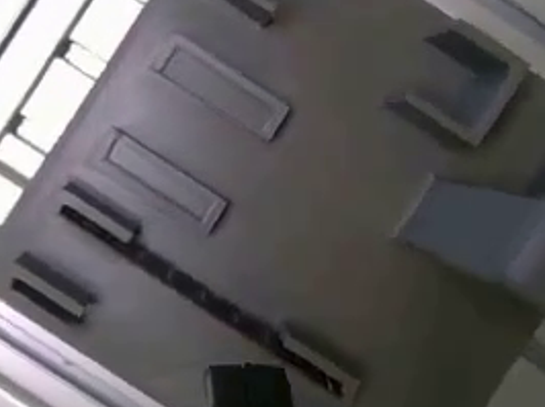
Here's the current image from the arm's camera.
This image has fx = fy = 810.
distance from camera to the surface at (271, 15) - 31.6 cm
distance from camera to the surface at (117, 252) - 34.0 cm
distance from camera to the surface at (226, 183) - 34.5 cm
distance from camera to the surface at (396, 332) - 36.0 cm
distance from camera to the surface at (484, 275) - 24.0 cm
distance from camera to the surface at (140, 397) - 35.8 cm
